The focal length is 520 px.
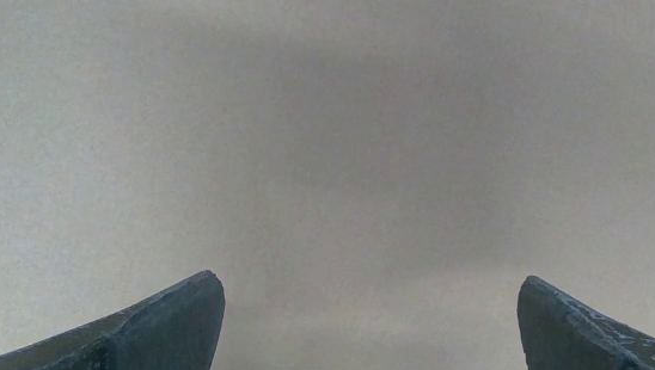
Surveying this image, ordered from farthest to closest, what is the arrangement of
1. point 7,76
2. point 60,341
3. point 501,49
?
point 501,49
point 7,76
point 60,341

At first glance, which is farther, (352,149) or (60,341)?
(352,149)

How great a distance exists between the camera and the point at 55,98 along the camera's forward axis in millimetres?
190

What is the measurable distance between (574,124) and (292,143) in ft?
0.416

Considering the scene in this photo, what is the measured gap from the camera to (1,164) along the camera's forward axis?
0.619ft

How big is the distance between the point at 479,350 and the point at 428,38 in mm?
138

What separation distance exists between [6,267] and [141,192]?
5.2 centimetres

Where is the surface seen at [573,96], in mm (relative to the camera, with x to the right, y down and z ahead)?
(110, -40, 223)

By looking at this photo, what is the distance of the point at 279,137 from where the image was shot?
203mm

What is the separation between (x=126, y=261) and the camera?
0.197 metres

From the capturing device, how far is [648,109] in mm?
230

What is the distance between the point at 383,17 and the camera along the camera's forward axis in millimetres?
208

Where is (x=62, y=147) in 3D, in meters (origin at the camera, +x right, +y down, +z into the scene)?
(-0.091, -0.013, 0.191)

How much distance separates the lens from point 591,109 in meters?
0.225

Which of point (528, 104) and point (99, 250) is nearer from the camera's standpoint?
point (99, 250)

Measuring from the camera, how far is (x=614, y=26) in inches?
8.85

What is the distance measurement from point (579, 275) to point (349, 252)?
112 millimetres

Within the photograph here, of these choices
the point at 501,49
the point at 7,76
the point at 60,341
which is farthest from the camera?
the point at 501,49

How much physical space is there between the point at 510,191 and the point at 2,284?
19.9cm

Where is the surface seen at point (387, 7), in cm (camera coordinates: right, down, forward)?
(2.5, -7.0, 20.8)

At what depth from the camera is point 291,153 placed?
20.4 cm

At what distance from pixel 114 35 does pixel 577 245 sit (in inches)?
8.24

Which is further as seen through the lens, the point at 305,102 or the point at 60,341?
the point at 305,102
